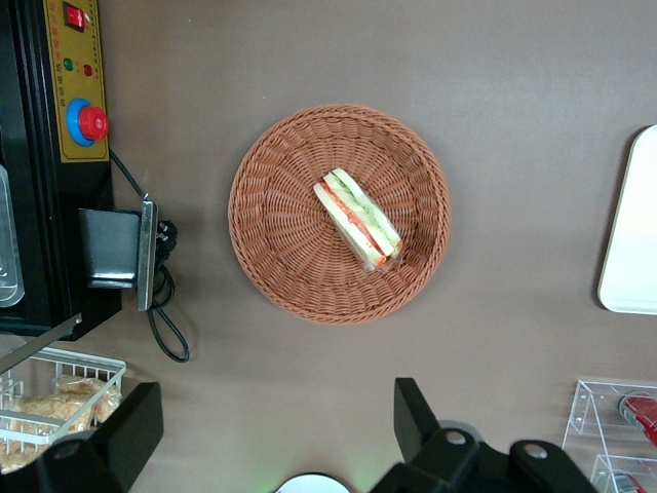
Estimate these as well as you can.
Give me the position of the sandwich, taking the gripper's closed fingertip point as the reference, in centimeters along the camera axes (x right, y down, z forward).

(4.4, -9.0, 31.5)

